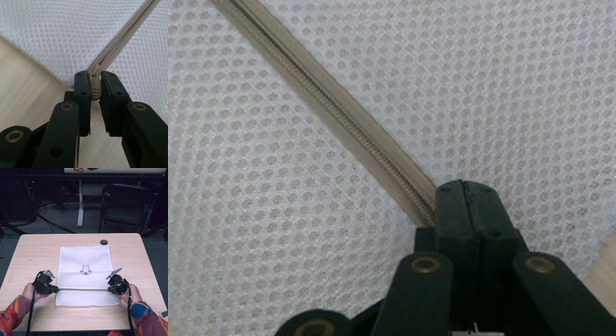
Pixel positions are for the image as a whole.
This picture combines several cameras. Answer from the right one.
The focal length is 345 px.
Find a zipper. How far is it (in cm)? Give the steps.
Pixel: (328, 98)
Endpoints: (318, 115), (345, 90)
Apparent size = √((345 − 318)² + (115 − 90)²) = 37 px
Actual size ≈ 1.2 cm
Distance = focal length × actual size ÷ apparent size = 345 × 1.2 ÷ 37 = 11.2 cm
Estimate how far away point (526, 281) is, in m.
0.063
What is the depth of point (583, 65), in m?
0.124
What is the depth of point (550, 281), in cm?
6.3
